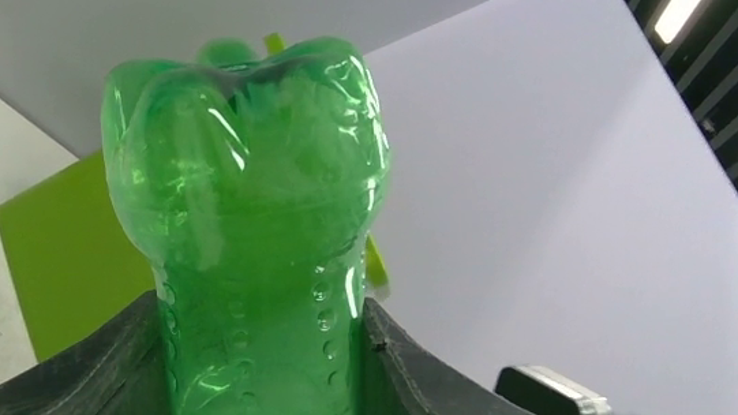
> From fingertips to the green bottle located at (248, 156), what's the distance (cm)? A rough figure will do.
About 6 cm.
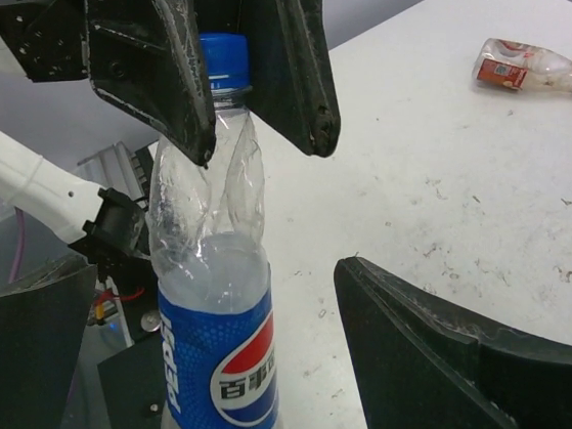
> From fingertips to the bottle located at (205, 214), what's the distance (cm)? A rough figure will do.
About 2 cm.
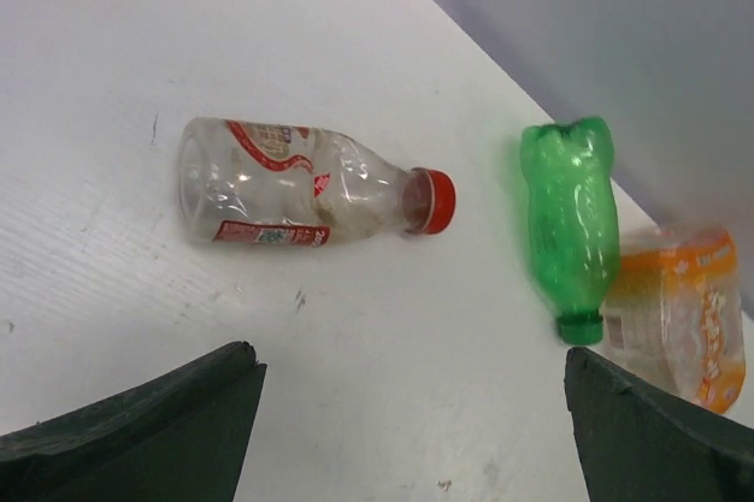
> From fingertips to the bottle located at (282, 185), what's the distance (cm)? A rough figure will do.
About 13 cm.
